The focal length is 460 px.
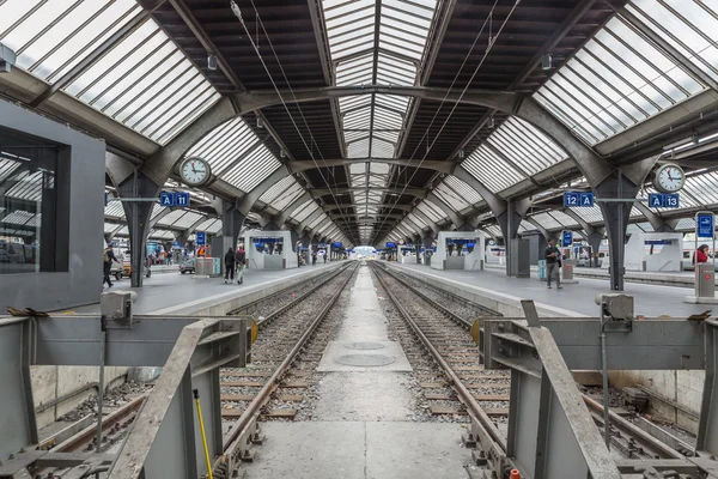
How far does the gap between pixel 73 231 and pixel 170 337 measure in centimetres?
743

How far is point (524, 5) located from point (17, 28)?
11776 millimetres

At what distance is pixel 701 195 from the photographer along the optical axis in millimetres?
31406

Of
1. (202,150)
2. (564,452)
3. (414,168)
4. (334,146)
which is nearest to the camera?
(564,452)

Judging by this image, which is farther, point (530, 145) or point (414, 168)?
point (414, 168)

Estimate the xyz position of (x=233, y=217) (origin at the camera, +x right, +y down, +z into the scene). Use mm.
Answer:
(-8225, -1456, 30172)

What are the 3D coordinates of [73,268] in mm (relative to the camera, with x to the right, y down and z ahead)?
(-6295, 647, 10117)

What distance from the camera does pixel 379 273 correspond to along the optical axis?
4628cm

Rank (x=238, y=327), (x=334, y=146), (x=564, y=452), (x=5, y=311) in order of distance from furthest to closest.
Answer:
(x=334, y=146) → (x=5, y=311) → (x=238, y=327) → (x=564, y=452)

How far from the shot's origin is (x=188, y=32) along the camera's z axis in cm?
1273

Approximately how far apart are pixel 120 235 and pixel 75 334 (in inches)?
2086

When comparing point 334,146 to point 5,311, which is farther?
point 334,146

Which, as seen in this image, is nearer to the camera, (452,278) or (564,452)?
(564,452)

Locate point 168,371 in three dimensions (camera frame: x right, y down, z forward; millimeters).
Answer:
(-1257, 871, 3021)

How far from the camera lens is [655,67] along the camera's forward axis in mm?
12805

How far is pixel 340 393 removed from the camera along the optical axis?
21.6 feet

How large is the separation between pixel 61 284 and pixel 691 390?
11427mm

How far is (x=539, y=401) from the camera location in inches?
137

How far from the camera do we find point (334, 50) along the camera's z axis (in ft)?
49.2

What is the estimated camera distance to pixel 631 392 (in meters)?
6.71

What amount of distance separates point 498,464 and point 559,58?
13798 mm

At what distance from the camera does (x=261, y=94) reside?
57.6 feet

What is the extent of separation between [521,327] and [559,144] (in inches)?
650
